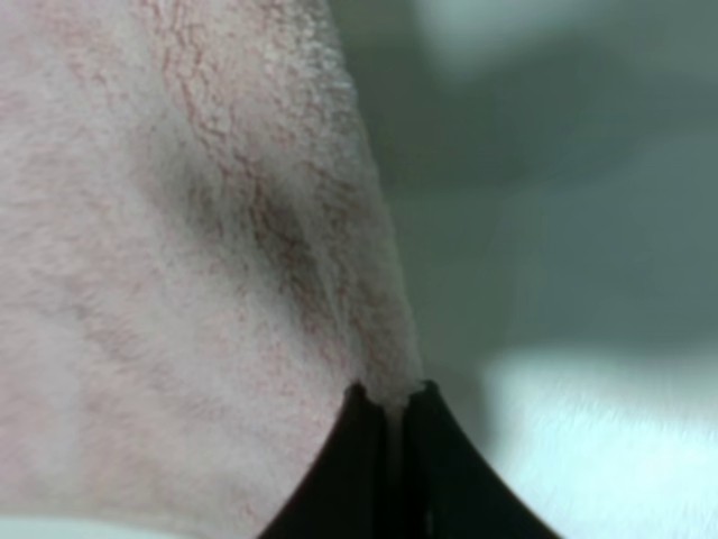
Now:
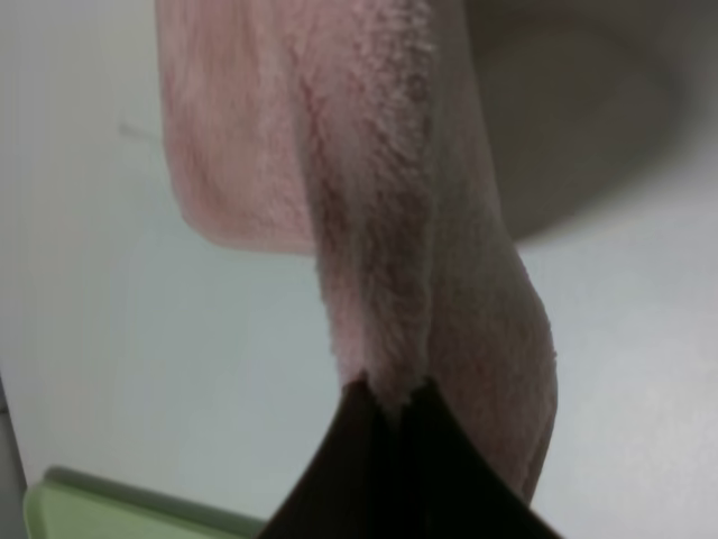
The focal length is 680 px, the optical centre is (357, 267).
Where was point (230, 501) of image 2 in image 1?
out of view
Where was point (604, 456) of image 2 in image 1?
out of view
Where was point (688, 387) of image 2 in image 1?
out of view
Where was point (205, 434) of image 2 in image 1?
out of view
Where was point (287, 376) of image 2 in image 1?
out of view
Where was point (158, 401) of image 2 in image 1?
out of view
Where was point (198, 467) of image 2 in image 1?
out of view
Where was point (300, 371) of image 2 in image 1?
out of view
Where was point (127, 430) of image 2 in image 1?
out of view
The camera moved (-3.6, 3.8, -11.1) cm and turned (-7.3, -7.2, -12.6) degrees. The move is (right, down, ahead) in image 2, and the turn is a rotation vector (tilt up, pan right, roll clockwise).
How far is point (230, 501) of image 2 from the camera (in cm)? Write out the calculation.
Match in image 1: out of view, so can't triangulate
Estimated depth ≈ 41.0 cm
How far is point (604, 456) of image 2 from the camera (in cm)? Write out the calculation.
Match in image 1: out of view, so can't triangulate
Estimated depth ≈ 26.8 cm
